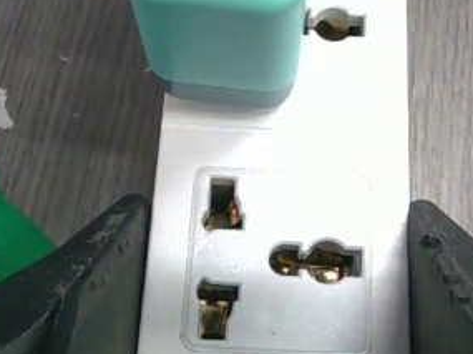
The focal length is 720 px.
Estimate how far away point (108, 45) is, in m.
0.179
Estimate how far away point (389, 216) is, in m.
0.132
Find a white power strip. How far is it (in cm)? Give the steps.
Location: (273, 336)
Opposite edges: (161, 130), (407, 130)
Span in the image = 407 - 161 = 246 px
Actual span: about 4.6 cm
Distance = focal length * actual span / span in the image = 720 * 4.6 / 246 = 13.5 cm
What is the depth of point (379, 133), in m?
0.136
